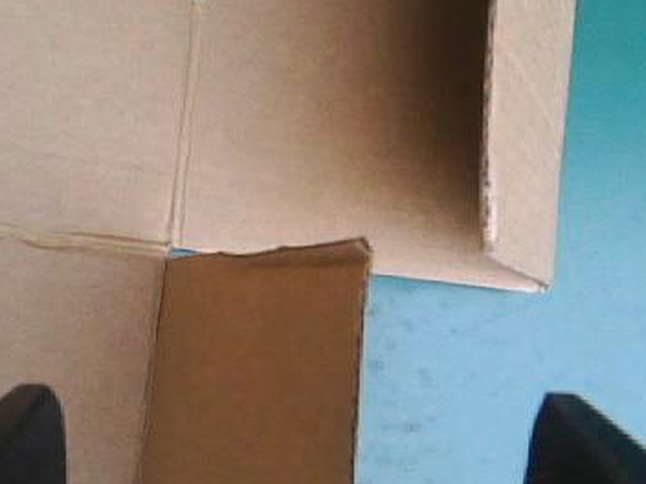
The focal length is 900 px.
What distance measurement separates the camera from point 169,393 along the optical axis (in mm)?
202

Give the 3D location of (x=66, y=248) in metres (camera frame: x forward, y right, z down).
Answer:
(0.204, -0.058, 0.001)

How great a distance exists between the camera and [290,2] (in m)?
0.232

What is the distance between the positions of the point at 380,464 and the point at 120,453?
6.8 centimetres

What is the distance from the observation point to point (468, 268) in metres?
0.251

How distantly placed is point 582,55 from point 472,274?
0.075 m

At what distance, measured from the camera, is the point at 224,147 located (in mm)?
222

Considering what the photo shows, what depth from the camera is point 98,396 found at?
0.680ft

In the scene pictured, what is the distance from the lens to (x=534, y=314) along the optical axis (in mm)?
260

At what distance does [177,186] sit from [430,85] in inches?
3.12

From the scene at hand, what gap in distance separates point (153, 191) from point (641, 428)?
0.530ft

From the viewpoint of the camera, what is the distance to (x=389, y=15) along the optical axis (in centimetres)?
24.6

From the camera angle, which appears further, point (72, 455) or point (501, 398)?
point (501, 398)

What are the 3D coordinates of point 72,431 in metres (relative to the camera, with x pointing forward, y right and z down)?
(0.205, -0.057, 0.043)

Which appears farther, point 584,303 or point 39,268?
point 584,303

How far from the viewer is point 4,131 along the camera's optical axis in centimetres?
19.8

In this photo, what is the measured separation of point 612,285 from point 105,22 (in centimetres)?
16.3

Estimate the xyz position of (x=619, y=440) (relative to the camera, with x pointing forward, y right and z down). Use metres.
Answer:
(0.106, 0.034, 0.023)

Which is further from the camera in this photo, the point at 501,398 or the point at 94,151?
the point at 501,398

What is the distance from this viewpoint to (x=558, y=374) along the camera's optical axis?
0.263m

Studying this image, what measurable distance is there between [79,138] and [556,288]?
14.1 cm
